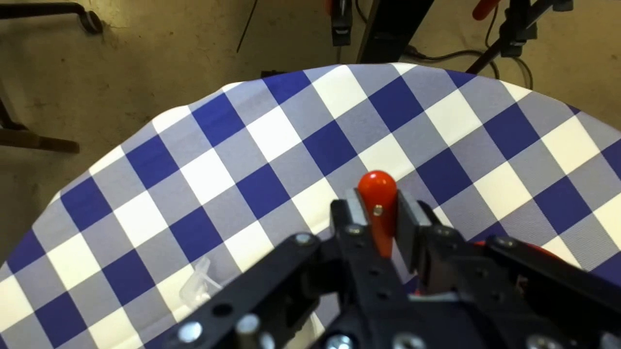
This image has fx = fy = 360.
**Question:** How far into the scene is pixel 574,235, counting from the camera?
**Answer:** about 35 centimeters

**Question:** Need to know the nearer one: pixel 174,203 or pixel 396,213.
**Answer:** pixel 396,213

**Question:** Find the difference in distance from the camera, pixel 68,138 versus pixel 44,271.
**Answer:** about 80 centimeters

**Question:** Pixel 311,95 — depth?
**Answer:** about 37 centimeters

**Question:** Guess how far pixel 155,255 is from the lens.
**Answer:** about 37 centimeters

